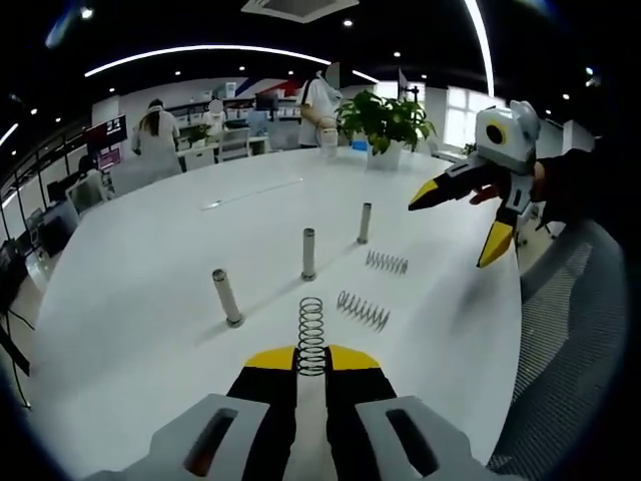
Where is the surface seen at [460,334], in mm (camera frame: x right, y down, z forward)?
(144, 83, 160)

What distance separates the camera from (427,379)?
0.13 m

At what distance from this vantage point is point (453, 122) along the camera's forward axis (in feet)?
10.95

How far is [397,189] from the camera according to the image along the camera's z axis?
1.771ft

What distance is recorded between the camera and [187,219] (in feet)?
1.22

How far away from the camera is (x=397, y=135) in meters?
0.67

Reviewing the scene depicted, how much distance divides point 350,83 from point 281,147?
4083mm

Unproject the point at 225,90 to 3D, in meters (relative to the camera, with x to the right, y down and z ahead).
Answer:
(-2.091, -3.749, 3.612)

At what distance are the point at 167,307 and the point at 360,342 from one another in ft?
0.66

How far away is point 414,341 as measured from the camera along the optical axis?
16.1 cm

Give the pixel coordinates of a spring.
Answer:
(311, 332)

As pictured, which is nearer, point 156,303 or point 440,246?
point 156,303

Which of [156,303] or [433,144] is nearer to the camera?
[156,303]

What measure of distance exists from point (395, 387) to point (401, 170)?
0.85 m

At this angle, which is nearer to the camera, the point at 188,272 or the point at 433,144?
the point at 188,272

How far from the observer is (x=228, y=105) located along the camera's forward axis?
379.6 centimetres

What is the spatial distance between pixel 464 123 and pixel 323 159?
4.61 m

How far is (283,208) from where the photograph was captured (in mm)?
406
